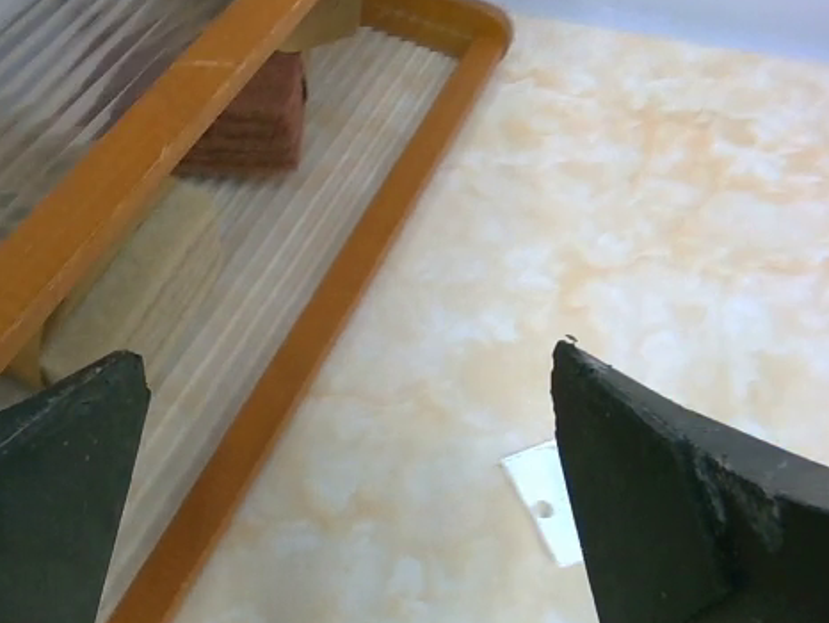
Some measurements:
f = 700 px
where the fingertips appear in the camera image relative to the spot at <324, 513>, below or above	above
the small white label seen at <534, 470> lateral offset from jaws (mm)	86 to the right
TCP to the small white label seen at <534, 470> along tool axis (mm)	54
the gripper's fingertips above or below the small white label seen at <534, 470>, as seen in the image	above
